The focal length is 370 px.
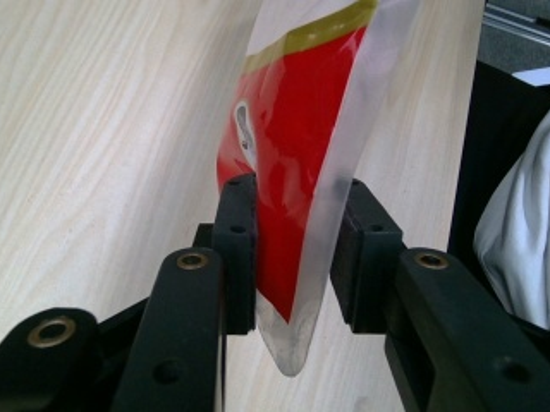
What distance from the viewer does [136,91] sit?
284 mm

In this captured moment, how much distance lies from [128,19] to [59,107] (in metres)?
0.095

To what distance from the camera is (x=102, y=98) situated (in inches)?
10.98

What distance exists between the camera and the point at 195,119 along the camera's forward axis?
0.283m

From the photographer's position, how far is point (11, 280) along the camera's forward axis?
0.758 ft

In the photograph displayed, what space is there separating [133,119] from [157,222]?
0.083m

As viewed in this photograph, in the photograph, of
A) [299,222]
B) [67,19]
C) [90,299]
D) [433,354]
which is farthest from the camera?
[67,19]

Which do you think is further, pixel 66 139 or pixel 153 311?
pixel 66 139

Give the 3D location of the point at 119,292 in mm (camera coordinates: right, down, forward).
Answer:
(-100, 56, 237)

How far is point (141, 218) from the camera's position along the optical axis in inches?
10.00

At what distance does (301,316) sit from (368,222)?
1.14 inches

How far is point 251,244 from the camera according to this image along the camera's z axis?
85mm

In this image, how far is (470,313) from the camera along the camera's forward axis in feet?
0.205

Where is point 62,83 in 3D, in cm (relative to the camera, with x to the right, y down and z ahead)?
(-16.2, -9.4, 27.9)

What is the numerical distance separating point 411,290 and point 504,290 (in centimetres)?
29.8

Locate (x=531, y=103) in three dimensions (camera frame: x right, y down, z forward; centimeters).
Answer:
(28.2, -11.3, 41.4)

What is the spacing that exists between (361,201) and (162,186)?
0.195 meters

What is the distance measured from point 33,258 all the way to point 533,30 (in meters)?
1.535

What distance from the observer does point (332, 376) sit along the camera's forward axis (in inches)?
9.32

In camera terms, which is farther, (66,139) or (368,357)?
(66,139)

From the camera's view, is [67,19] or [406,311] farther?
[67,19]

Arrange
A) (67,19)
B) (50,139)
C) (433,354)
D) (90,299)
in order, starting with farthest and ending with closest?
(67,19), (50,139), (90,299), (433,354)

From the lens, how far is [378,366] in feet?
0.794
